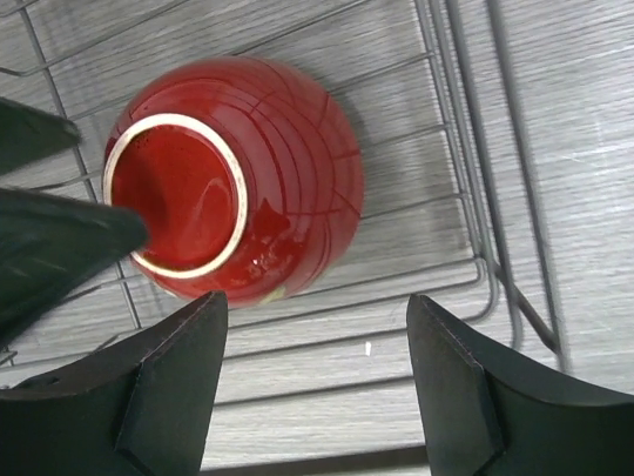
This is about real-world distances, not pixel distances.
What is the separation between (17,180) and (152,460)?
0.897 ft

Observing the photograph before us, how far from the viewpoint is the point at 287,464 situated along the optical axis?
285mm

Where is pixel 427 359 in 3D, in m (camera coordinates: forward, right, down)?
(0.120, 0.029, 0.032)

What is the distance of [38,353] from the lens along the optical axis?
32.2cm

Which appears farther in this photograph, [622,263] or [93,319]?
[93,319]

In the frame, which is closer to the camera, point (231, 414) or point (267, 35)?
point (267, 35)

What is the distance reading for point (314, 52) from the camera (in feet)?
0.743

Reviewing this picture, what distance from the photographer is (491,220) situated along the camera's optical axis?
0.724 feet

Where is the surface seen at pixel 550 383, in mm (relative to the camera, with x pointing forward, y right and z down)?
(75, 39, 24)

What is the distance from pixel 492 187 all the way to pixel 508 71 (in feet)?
0.171

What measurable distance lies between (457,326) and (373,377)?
0.157 m

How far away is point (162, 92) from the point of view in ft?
0.556

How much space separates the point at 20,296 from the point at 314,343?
0.517ft

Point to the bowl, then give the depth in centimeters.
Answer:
(263, 181), 16.0 centimeters

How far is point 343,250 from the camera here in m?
0.205

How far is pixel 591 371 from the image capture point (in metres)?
0.223

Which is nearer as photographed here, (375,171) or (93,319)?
(375,171)

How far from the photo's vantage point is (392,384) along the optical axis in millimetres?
254
